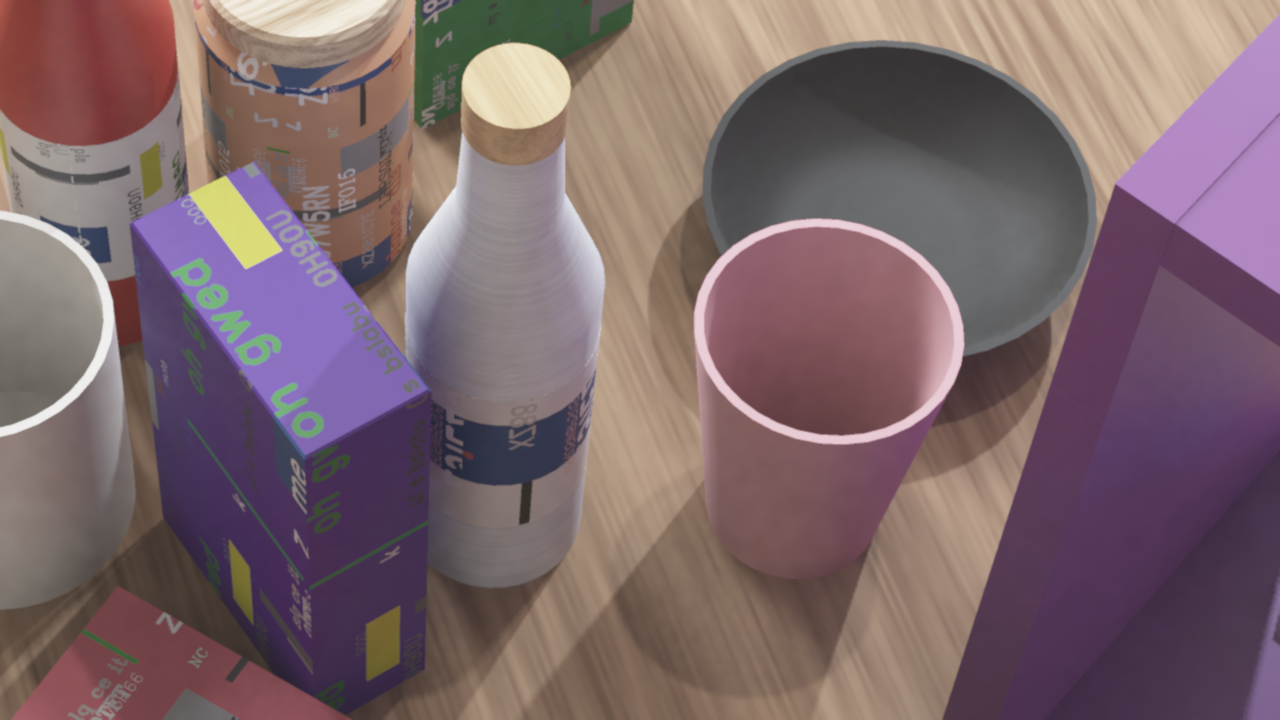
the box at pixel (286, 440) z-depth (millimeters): 888
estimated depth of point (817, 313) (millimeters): 1047
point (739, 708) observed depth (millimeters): 1037
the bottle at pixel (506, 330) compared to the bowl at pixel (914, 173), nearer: bottle
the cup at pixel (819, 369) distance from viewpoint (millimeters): 1068
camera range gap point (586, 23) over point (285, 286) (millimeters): 261
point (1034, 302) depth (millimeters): 1112
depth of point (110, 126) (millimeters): 997
